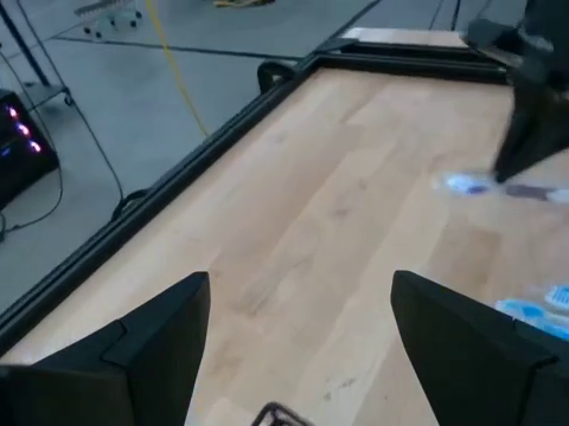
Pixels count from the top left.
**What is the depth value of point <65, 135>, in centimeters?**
Approximately 262.6 centimeters.

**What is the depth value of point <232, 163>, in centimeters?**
Approximately 51.1 centimeters.

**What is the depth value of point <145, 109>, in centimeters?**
Approximately 271.8 centimeters.

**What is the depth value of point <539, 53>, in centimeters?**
Approximately 26.9 centimeters.

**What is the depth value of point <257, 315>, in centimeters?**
Approximately 33.7 centimeters.

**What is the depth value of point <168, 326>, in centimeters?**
Approximately 7.2 centimeters.

